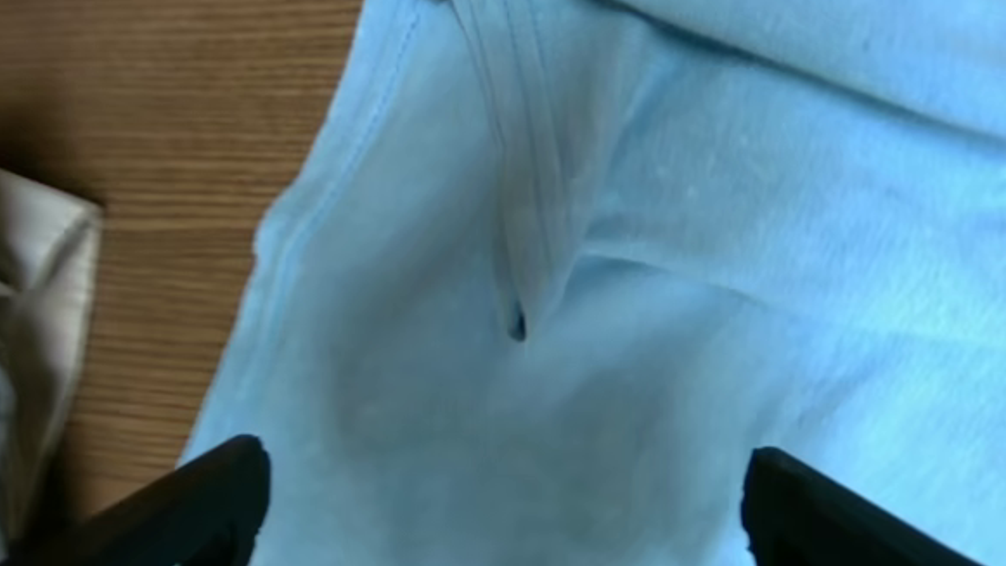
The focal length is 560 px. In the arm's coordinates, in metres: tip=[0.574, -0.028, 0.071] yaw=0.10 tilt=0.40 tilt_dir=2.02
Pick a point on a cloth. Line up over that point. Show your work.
Cloth: pixel (658, 241)
Spot straight below the gripper: (539, 365)
Error right in the image ≈ 0.033 m
Error up in the image ≈ 0.037 m
Image right, in the arm's axes = (cos(yaw), sin(yaw)) = (cos(0.10), sin(0.10)) = (0.995, 0.100)
Image up, in the arm's axes = (-sin(yaw), cos(yaw)) = (-0.100, 0.995)
Move = error right * image right + error up * image up = 0.033 * (0.995, 0.100) + 0.037 * (-0.100, 0.995) = (0.029, 0.040) m
New position = tip + move = (0.574, -0.028) + (0.029, 0.040) = (0.603, 0.012) m
Length of the move = sqrt(0.029^2 + 0.040^2) = 0.049 m
Lined up already (within 0.02 m)? 0.049 >= 0.02, so no
